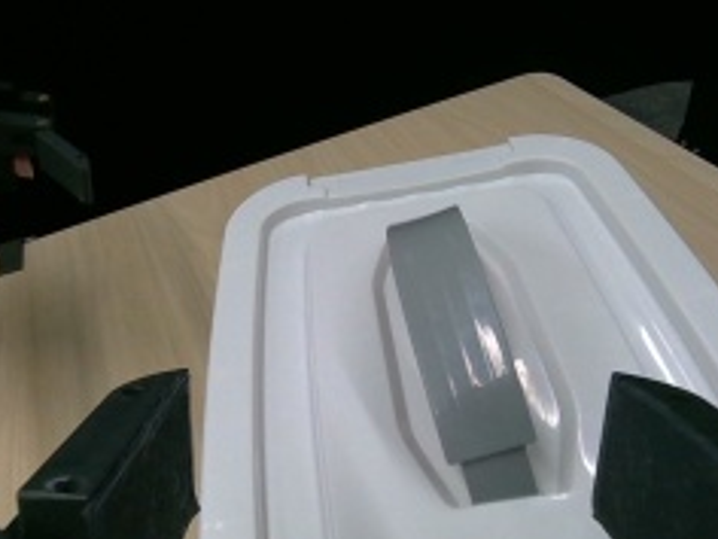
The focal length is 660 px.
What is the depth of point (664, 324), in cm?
21.3
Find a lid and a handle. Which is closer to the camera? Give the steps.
Lid: at (327, 424), depth ≈ 20.1 cm
Handle: at (454, 357), depth ≈ 17.8 cm
Compare the depths: 17.8 < 20.1
Answer: handle
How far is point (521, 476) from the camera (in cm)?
17.4
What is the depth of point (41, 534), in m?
0.07
